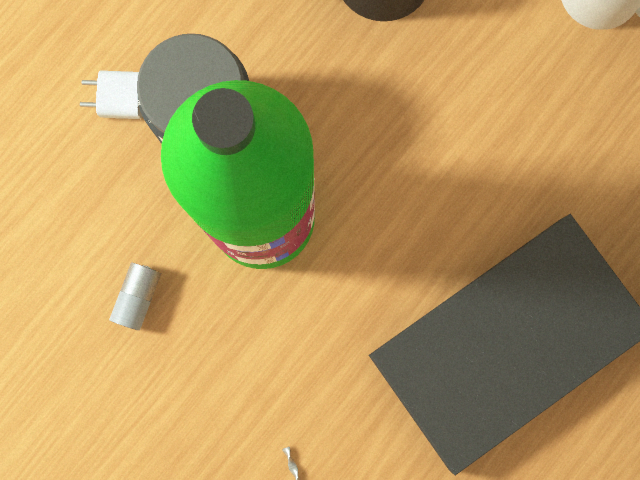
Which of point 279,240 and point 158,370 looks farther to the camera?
point 158,370

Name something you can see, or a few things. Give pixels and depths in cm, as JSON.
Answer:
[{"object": "bottle", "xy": [243, 171], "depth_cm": 46.4}, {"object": "battery", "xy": [135, 296], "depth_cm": 70.6}]

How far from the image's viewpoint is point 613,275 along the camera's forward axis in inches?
27.60

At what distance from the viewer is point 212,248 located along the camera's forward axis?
737 millimetres

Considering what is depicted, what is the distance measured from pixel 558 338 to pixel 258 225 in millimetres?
305

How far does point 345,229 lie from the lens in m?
0.739

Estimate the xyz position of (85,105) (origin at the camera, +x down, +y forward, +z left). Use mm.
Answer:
(-112, 738, 196)

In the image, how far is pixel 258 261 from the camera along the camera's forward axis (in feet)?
2.209

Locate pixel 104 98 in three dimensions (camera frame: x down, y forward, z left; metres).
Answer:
(-0.117, 0.729, 0.178)

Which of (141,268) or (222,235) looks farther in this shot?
(141,268)

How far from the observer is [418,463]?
2.344ft

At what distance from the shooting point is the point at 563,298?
2.292 ft

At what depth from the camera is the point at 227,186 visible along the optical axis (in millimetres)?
472

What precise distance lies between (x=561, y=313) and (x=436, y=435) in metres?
0.137

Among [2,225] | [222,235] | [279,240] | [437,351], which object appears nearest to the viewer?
[222,235]

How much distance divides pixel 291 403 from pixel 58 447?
0.191 m

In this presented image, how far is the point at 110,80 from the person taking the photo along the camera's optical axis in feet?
2.399

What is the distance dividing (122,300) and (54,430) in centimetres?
12.1
